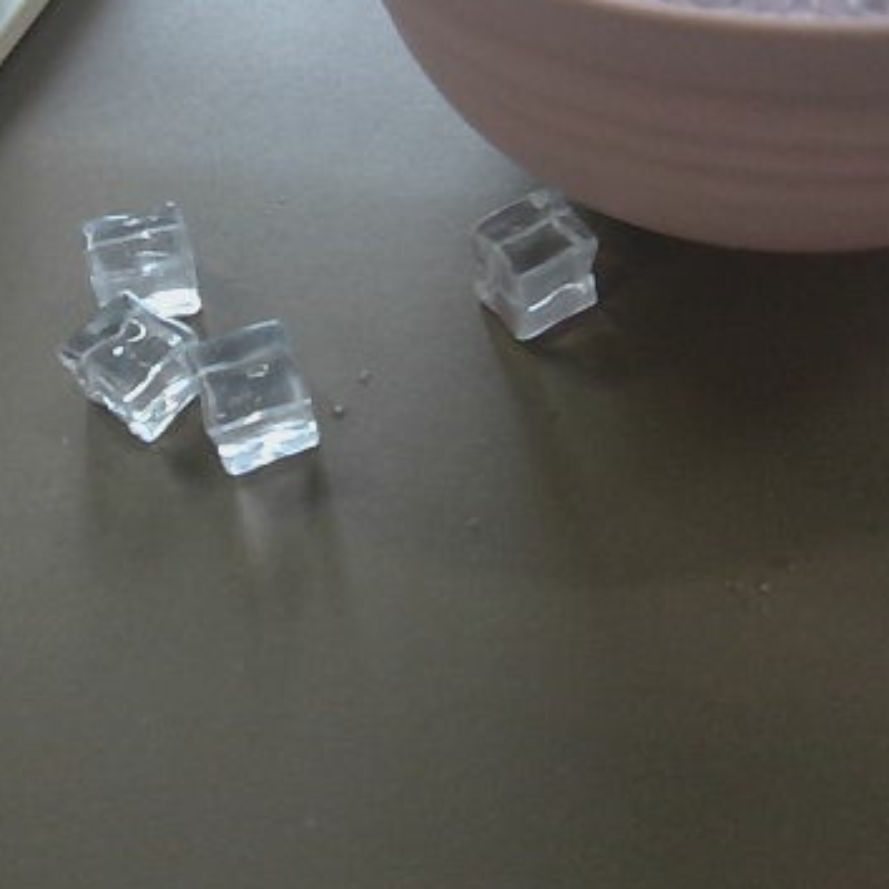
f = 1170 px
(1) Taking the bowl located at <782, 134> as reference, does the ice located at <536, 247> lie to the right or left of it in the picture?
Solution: Left.
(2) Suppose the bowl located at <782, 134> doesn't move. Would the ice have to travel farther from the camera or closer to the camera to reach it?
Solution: Closer.
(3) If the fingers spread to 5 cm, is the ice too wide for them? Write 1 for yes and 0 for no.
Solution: 0
